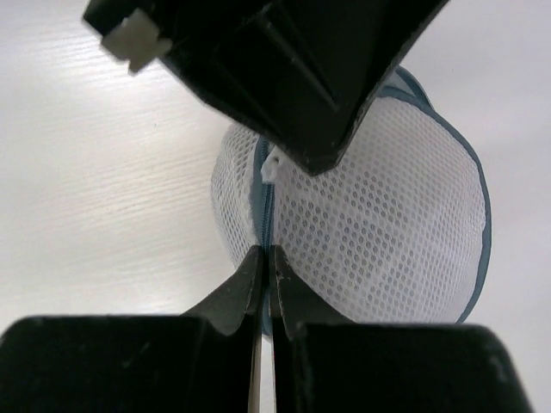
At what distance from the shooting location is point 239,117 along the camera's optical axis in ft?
0.295

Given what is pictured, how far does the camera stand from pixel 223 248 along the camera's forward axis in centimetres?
26.5

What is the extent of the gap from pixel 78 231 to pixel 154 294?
0.243 feet

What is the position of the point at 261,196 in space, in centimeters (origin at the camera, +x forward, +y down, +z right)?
(14.7, -0.6, -0.6)

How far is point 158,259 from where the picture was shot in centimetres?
25.9

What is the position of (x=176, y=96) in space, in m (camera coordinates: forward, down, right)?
(0.254, -0.085, -0.074)

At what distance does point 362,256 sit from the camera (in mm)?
162

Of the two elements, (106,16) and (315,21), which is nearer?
(106,16)

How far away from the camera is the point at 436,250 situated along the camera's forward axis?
18.0 centimetres

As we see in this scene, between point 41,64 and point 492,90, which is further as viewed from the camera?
point 492,90

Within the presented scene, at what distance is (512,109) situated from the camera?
0.291m

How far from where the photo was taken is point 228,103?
0.083 m

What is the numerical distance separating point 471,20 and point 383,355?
0.341 m

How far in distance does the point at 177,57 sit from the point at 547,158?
0.351 metres

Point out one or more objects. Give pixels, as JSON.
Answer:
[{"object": "zipper band", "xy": [265, 207]}]

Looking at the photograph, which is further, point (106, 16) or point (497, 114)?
point (497, 114)

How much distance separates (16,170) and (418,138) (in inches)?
10.78

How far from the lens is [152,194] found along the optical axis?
0.256m
